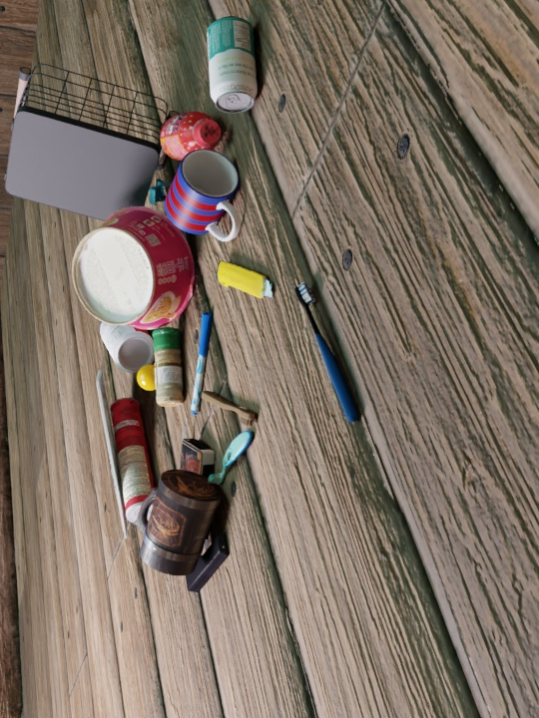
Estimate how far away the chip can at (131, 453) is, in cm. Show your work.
Edges: (119, 399), (135, 523)
Physical span across the view ≈ 20.2 cm
Span in the image = √((135 − 119)² + (523 − 399)²) = 125 px
Focal length ≈ 920 px
Distance = focal length × physical span / span in the image = 920 × 20.2 / 125 = 148.7 cm
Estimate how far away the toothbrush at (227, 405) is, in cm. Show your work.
Edges: (202, 394), (256, 421)
Physical span across the view ≈ 7.3 cm
Span in the image = √((256 − 202)² + (421 − 394)²) = 60 px
Distance = focal length × physical span / span in the image = 920 × 7.3 / 60 = 111.9 cm
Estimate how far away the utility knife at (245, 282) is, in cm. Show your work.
Edges: (216, 270), (273, 290)
Physical span across the view ≈ 7.0 cm
Span in the image = √((273 − 216)² + (290 − 270)²) = 60 px
Distance = focal length × physical span / span in the image = 920 × 7.0 / 60 = 107.3 cm
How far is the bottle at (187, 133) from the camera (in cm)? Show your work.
Edges: (159, 135), (222, 135)
Physical span across the view ≈ 8.2 cm
Span in the image = 222 − 159 = 63 px
Distance = focal length × physical span / span in the image = 920 × 8.2 / 63 = 119.7 cm
